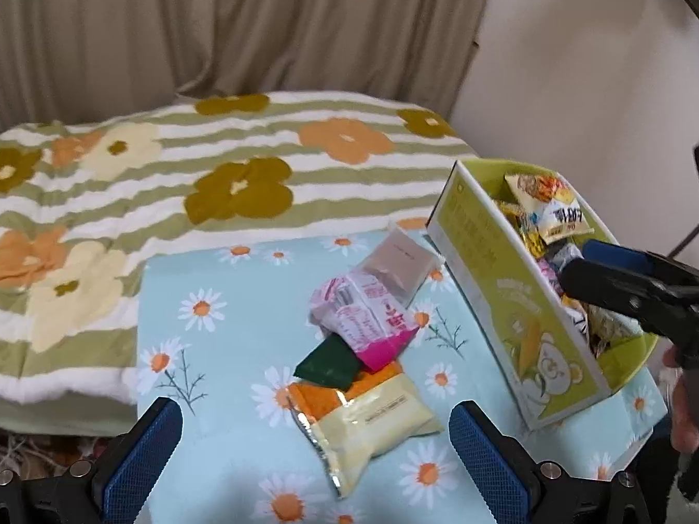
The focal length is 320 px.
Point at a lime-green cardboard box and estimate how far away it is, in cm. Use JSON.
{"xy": [548, 364], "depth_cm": 24.8}
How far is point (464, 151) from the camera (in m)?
0.941
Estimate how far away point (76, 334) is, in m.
0.434
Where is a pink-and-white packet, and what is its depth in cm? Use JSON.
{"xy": [352, 303], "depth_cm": 29.1}
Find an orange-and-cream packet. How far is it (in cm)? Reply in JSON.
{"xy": [349, 427], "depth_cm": 23.4}
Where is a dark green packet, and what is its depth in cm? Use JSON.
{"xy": [332, 364], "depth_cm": 26.2}
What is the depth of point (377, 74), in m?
1.160
